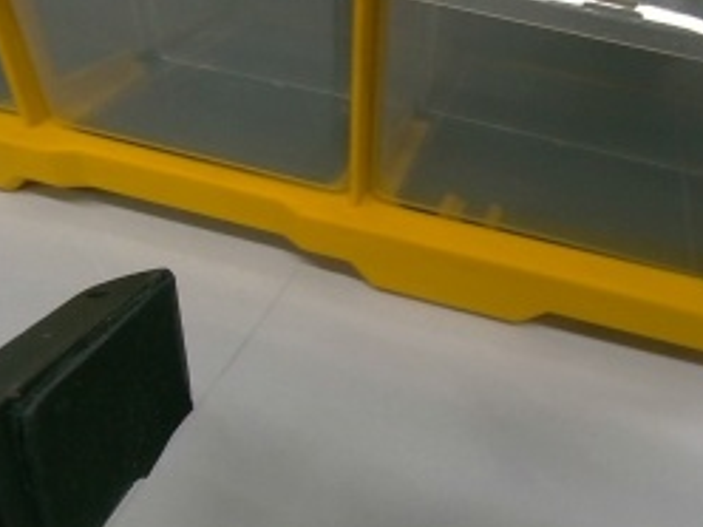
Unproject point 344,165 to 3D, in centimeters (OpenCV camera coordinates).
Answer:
(-0.1, -3.0, 19.1)

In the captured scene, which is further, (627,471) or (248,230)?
(248,230)

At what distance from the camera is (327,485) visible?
0.494 feet

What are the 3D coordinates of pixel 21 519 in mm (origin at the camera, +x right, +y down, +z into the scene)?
(-31, 24, 62)

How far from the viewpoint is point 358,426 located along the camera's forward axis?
16.3cm

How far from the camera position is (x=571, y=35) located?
0.464 ft

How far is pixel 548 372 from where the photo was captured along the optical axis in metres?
0.17

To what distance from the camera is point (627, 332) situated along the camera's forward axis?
0.19 m

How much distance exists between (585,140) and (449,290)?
0.06m

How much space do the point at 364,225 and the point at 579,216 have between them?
64 millimetres

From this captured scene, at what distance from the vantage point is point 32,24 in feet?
0.67

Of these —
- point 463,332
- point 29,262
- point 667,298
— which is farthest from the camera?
point 29,262

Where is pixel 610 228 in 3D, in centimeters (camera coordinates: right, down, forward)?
(7.5, -1.0, 16.9)

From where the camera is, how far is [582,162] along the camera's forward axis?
16.1 cm

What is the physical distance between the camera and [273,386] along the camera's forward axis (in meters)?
0.17

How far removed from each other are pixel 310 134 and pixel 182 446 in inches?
3.72

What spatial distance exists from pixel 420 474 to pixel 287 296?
0.07 m

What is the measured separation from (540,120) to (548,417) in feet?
0.27

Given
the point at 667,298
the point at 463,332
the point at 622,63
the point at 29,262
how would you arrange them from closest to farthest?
1. the point at 622,63
2. the point at 667,298
3. the point at 463,332
4. the point at 29,262

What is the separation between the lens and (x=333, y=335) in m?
0.19

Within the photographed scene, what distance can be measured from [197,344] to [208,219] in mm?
60

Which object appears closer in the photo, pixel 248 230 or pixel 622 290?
pixel 622 290
